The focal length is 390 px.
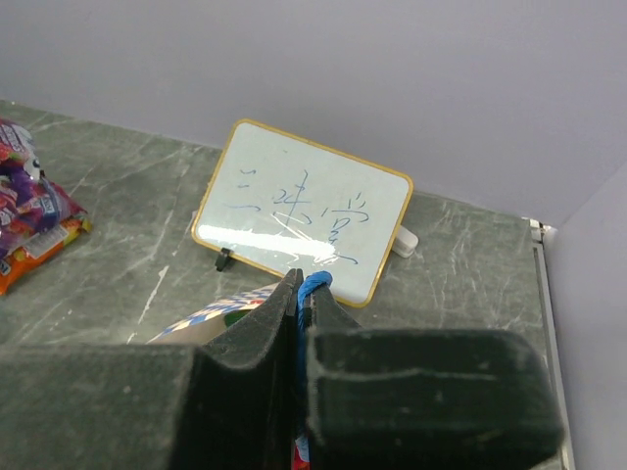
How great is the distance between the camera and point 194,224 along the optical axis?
0.606 metres

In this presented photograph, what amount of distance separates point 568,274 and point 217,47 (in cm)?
68.9

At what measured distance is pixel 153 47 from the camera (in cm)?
62.2

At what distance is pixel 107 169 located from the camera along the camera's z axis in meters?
0.708

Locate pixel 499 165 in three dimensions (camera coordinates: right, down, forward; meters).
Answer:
(0.305, -0.113, 0.655)

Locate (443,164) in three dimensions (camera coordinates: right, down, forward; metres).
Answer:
(0.218, -0.120, 0.683)

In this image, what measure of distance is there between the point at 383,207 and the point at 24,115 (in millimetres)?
748

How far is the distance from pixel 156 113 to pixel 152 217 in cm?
22.1

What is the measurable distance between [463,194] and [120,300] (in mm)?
615

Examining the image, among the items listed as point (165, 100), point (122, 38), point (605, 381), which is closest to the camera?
point (605, 381)

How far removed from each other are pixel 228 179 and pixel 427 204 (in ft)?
1.209

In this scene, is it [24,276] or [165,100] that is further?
[165,100]

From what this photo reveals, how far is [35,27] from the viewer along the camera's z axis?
0.641 metres

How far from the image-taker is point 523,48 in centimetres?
49.6

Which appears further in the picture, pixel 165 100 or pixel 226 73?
pixel 165 100

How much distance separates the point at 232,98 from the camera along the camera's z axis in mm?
669

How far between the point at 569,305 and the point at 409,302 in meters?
0.267

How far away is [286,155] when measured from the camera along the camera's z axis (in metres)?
0.599

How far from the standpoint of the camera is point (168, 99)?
27.63 inches

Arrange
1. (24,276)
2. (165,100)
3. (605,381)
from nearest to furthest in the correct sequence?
(605,381) → (24,276) → (165,100)

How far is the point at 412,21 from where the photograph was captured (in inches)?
19.76

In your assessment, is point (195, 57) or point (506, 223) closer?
point (195, 57)

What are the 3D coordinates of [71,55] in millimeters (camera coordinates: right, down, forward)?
(-440, -312, 671)
